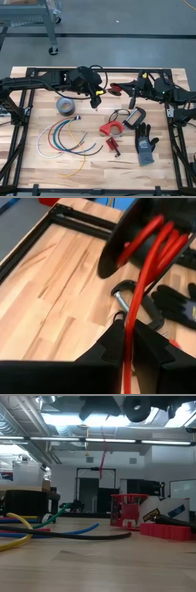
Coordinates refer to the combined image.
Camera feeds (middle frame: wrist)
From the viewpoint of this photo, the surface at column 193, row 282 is 470 mm away.
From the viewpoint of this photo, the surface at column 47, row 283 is 452 mm away.
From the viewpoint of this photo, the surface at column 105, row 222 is 574 mm away.
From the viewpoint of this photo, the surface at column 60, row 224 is 572 mm away.
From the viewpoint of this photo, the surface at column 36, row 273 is 466 mm away.
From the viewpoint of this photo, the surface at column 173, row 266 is 525 mm away.
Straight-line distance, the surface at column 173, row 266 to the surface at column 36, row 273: 395 mm.
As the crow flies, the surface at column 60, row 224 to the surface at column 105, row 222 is 147 mm.
